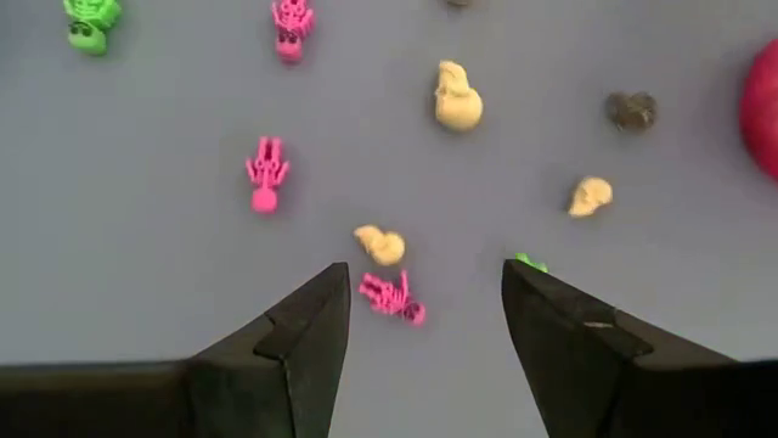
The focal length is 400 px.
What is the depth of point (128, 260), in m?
0.179
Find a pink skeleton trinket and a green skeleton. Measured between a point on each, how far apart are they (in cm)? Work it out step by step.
Pink skeleton trinket: pixel (265, 169), depth: about 17.9 cm
Green skeleton: pixel (95, 20), depth: about 17.1 cm
Difference in the image plane: about 9.7 cm
Depth difference = 17.9 - 17.1 = 0.8 cm
Distance = sqrt(difference in the image plane^2 + depth difference^2) = sqrt(9.7^2 + 0.8^2) = 9.7 cm
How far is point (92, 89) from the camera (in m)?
0.180
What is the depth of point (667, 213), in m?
0.219
